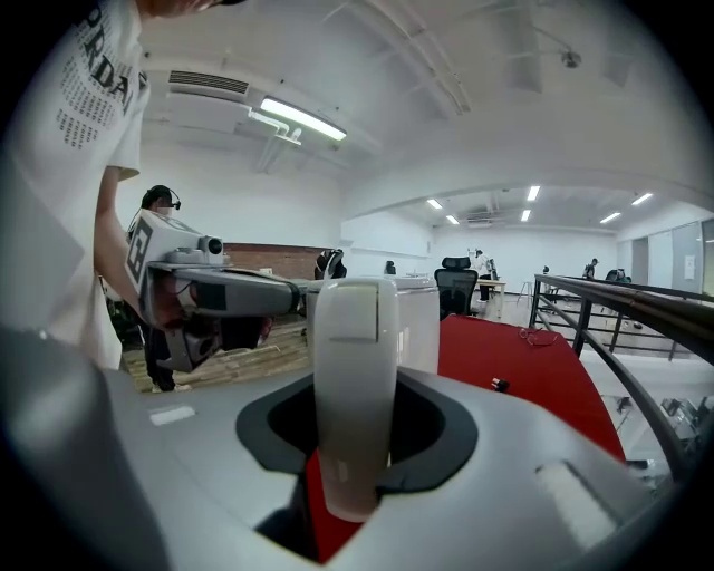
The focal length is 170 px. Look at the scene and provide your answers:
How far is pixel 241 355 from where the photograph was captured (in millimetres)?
1805

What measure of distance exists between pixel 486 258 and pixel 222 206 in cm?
618.5

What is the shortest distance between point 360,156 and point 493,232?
5002 millimetres

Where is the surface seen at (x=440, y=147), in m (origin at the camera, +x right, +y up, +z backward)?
(1.191, 2.002, -1.956)

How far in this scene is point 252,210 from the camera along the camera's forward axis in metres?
2.470

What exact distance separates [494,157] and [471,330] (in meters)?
2.302

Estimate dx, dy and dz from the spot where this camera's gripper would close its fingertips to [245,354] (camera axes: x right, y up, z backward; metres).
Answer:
(-1.483, -0.890, -1.738)

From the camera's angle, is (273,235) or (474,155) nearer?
(474,155)

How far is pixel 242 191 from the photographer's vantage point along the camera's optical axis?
228.6 cm

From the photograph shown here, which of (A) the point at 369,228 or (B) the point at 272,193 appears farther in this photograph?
(A) the point at 369,228

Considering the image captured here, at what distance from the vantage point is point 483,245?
5.077 m

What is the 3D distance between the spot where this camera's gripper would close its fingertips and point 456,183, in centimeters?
264.8

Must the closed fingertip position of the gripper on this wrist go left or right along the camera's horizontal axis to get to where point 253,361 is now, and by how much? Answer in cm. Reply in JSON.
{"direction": "left", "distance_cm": 128.3}

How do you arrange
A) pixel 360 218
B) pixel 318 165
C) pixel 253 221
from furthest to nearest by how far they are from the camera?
pixel 360 218 > pixel 318 165 > pixel 253 221

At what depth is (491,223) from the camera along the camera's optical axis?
4.753 meters

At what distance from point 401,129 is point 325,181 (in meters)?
1.856

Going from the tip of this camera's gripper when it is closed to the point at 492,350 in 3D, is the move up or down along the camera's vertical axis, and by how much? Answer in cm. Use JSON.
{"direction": "down", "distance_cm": 19.8}

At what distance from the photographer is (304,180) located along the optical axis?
9.847ft

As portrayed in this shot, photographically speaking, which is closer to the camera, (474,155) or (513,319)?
(474,155)

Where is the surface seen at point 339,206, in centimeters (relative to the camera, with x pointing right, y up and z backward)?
(-46.3, 171.9, -361.6)

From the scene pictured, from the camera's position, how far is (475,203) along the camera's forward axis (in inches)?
176.56

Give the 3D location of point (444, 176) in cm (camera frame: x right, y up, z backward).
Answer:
(120.8, 150.8, -201.5)

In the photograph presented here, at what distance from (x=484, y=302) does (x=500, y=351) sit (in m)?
4.800

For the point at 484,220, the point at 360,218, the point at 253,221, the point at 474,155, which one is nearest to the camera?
the point at 474,155

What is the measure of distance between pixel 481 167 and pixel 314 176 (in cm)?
303.6

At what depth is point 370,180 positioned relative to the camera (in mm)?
2973

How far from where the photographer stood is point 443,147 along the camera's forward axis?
6.301 feet
